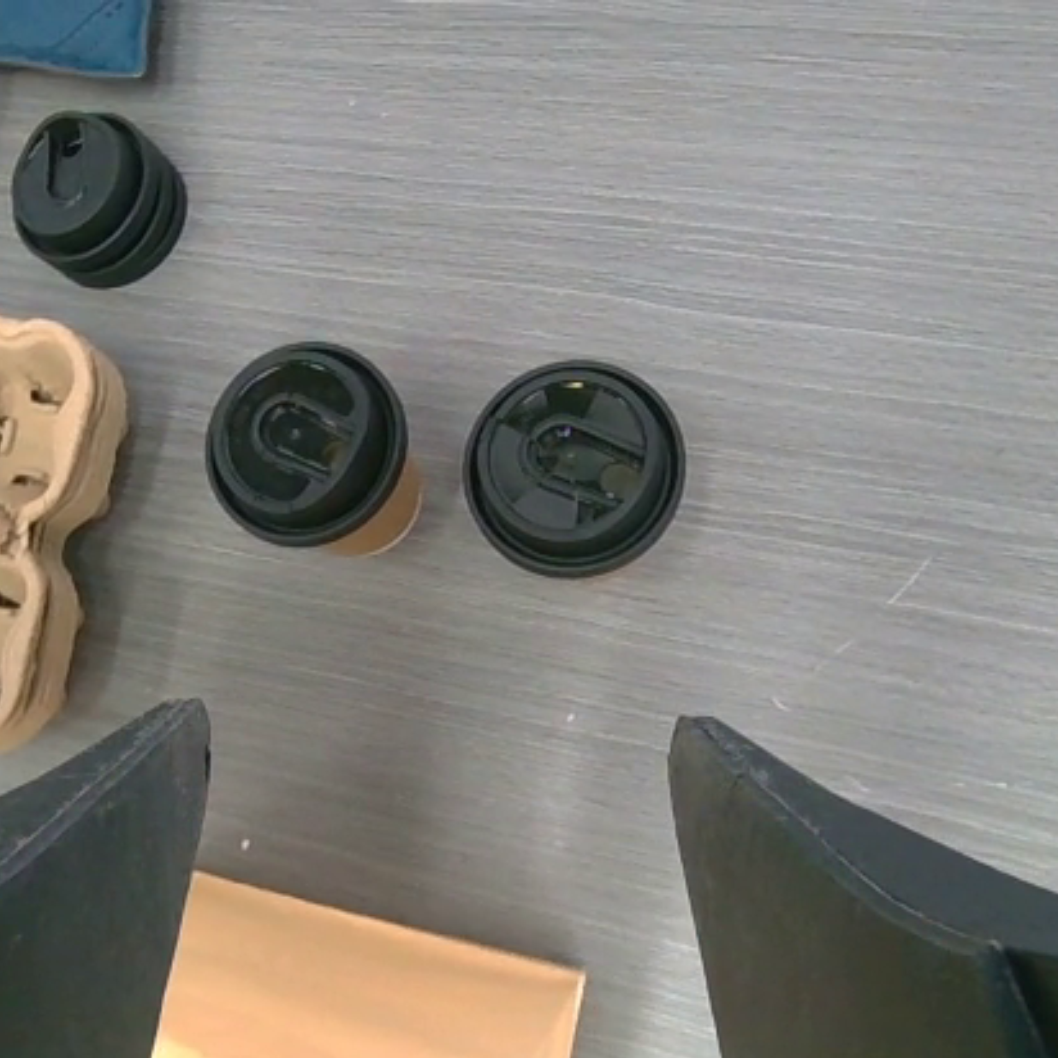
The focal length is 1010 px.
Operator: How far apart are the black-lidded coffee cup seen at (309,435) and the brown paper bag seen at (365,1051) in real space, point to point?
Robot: 280mm
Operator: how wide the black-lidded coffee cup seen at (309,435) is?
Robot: 87mm
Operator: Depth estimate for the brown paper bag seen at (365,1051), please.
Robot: 462mm
